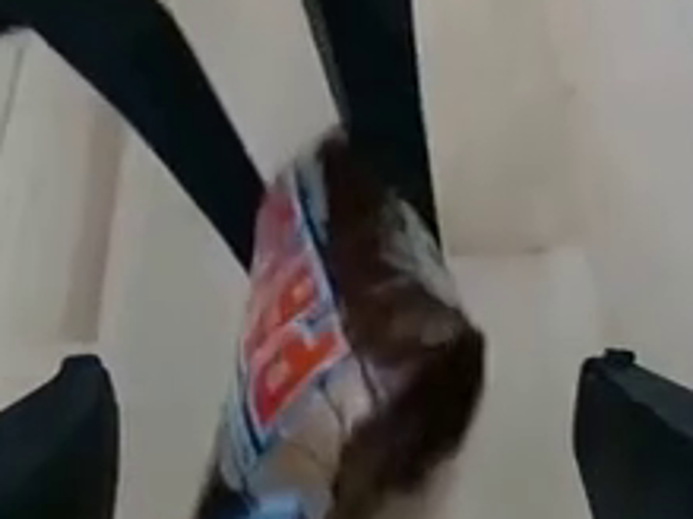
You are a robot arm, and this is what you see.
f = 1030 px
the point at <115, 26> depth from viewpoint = 13.5 centimetres
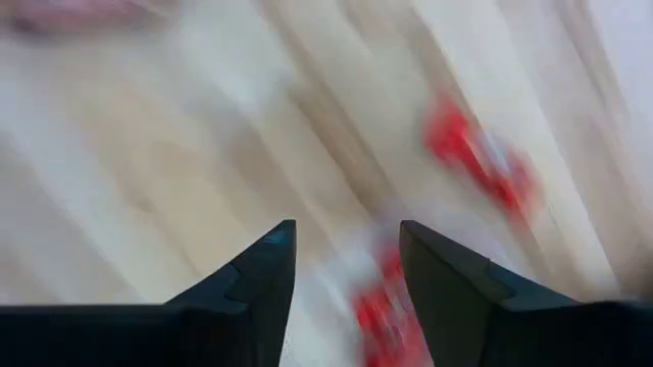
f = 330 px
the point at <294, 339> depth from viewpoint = 25.3 centimetres
